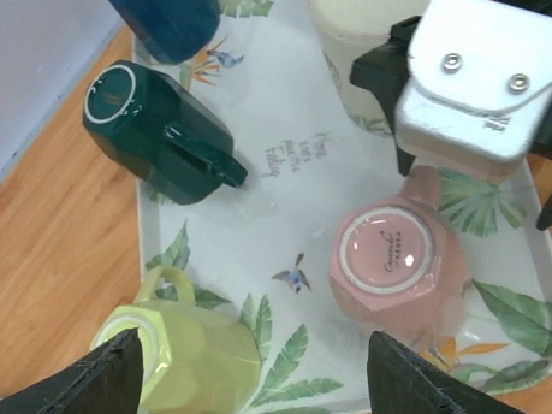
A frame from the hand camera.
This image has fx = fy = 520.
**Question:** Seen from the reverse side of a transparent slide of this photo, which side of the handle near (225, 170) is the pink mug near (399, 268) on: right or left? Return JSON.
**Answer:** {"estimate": "left"}

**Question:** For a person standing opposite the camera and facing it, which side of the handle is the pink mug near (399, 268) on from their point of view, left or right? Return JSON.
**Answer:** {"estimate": "left"}

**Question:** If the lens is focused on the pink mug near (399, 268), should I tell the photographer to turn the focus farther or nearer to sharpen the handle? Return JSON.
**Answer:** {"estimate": "farther"}

